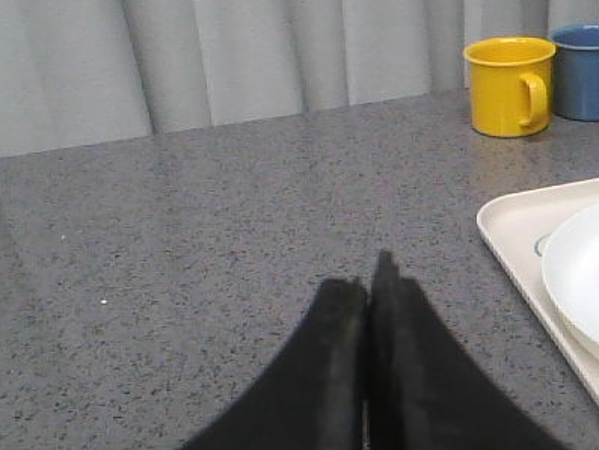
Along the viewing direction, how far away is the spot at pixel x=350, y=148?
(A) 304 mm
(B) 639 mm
B
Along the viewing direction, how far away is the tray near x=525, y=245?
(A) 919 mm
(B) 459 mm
B
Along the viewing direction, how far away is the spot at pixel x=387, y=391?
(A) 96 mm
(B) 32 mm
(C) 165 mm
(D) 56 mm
A
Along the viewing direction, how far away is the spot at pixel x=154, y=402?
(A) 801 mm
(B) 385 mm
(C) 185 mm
B
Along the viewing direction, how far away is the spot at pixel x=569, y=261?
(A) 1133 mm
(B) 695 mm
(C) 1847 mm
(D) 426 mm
D
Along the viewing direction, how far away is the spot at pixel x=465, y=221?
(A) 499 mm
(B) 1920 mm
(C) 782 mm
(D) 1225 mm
A
